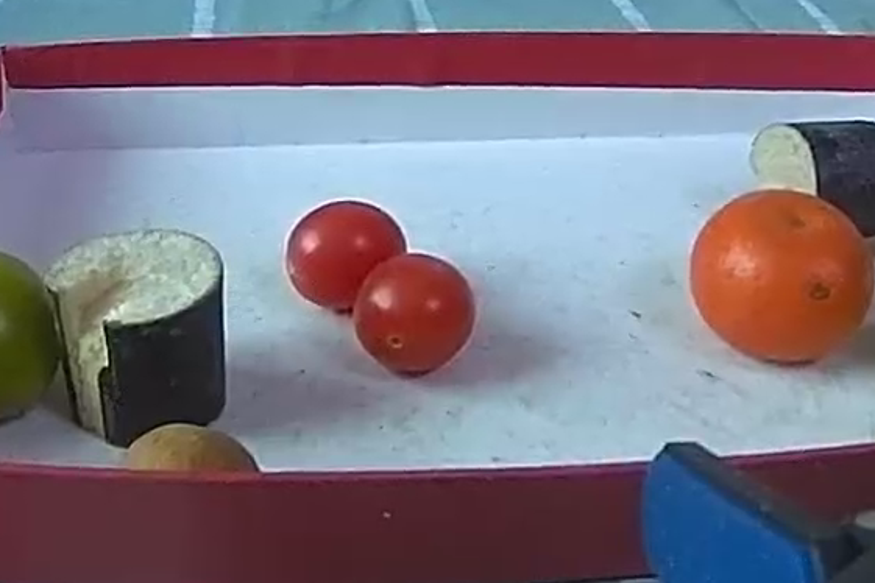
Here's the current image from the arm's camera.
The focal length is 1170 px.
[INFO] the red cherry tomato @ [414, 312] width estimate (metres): 0.027
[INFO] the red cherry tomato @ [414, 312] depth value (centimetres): 25.0
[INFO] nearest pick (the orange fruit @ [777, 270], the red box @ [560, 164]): orange fruit
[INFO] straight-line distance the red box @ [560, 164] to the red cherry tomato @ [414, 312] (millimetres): 119
